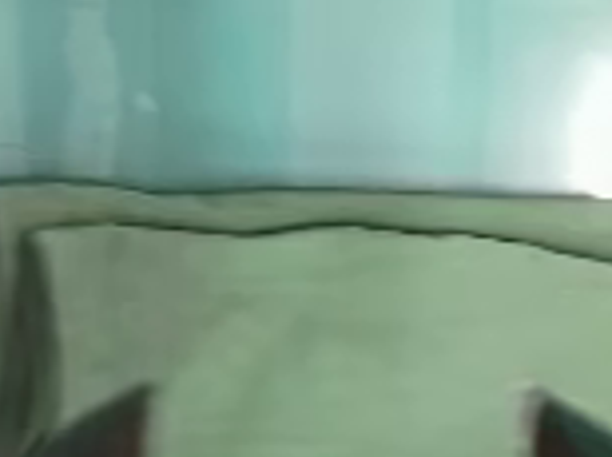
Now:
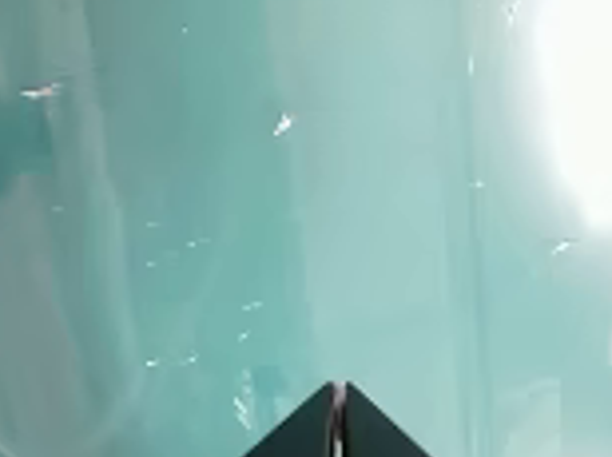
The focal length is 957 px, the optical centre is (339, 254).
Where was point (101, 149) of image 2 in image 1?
out of view
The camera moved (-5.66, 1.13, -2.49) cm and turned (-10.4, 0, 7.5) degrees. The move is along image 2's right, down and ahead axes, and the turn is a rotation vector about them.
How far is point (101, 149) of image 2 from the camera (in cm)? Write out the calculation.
In image 1: out of view, so can't triangulate
Depth by eye ≈ 30.1 cm
